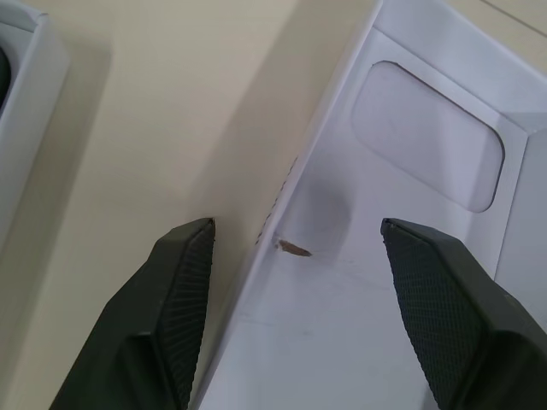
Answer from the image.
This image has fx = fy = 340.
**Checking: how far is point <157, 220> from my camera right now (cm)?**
9.7 cm

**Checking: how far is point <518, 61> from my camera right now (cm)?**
12.3 cm

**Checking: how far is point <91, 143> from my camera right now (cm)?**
9.6 cm

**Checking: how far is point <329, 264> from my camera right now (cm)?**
11.0 cm

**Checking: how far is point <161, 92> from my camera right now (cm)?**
10.4 cm

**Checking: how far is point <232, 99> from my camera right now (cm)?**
11.0 cm

